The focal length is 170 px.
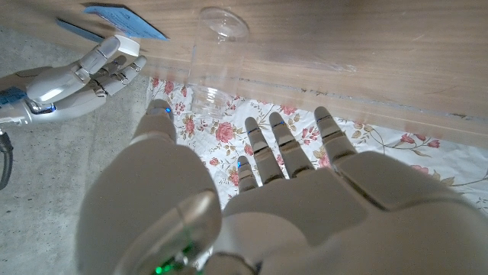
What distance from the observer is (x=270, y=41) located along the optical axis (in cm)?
16.2

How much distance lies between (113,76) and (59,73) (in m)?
0.10

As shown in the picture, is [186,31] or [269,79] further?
[269,79]

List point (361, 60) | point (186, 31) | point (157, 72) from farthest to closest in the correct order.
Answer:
1. point (157, 72)
2. point (186, 31)
3. point (361, 60)

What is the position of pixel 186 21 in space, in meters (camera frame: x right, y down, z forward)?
(-0.053, -0.109, 0.166)

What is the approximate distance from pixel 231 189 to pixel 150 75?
584mm

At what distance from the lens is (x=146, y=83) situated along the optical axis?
93.5 cm

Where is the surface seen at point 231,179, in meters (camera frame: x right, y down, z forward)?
(-0.034, 0.139, 0.693)

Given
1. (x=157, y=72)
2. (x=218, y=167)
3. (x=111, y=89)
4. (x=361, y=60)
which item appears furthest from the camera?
(x=218, y=167)

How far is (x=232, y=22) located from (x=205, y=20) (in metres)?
0.03

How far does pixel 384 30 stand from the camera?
10.8 cm

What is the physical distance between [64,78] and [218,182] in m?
0.57

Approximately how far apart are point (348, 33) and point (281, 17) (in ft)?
0.16

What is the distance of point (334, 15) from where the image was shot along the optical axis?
0.11 m

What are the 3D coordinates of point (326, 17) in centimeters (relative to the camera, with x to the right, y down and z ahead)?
(5.6, -7.4, 11.1)

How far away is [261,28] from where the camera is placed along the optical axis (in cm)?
14.2

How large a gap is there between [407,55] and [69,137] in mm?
1029

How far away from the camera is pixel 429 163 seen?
43.5 cm

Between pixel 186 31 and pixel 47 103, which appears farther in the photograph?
pixel 47 103

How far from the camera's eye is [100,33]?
29.3 centimetres

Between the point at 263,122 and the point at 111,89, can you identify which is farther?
the point at 263,122

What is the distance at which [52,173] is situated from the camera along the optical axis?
0.70 m

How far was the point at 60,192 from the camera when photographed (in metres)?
0.74
